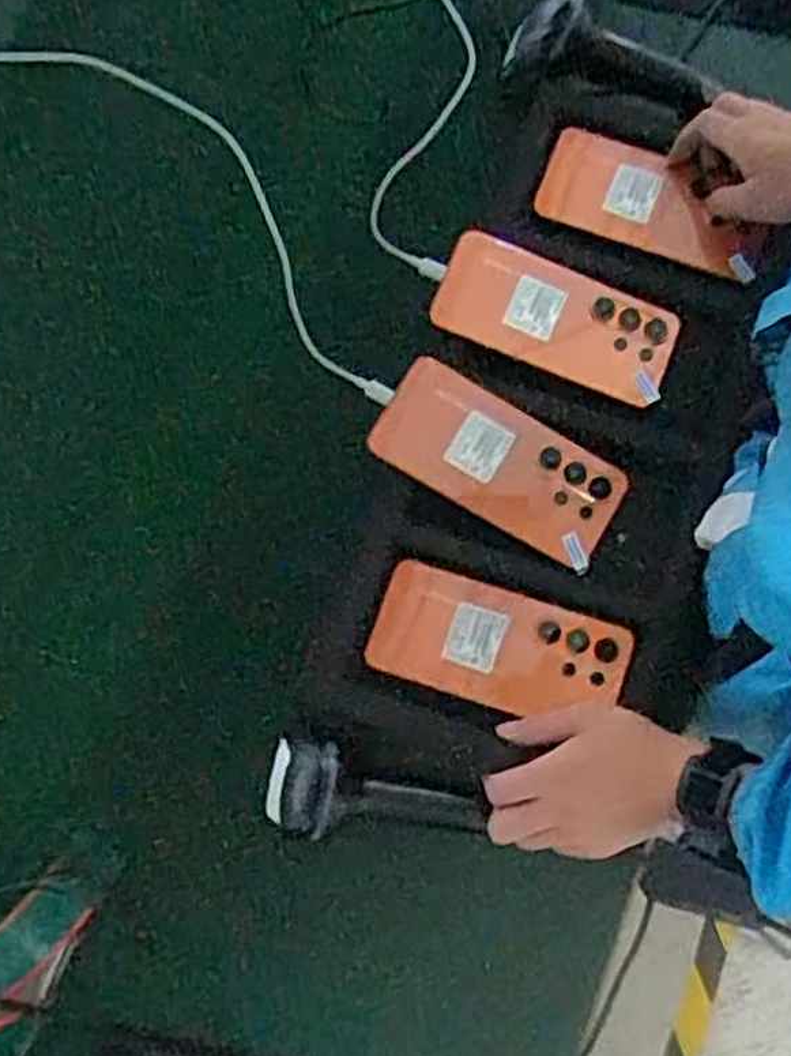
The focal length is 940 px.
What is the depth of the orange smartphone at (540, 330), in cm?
67.1
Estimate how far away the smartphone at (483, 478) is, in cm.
64.5
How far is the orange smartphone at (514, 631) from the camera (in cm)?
63.3
